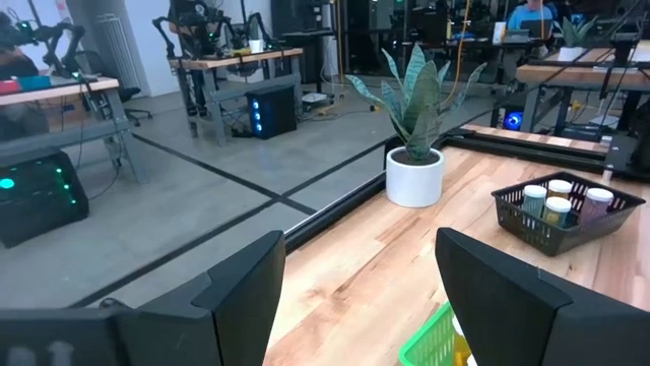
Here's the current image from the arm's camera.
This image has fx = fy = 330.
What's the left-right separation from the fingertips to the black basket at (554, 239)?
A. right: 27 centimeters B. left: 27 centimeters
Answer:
A.
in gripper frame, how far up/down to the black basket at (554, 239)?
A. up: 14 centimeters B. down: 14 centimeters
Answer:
B.
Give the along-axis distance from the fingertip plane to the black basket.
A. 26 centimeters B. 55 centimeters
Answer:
A.
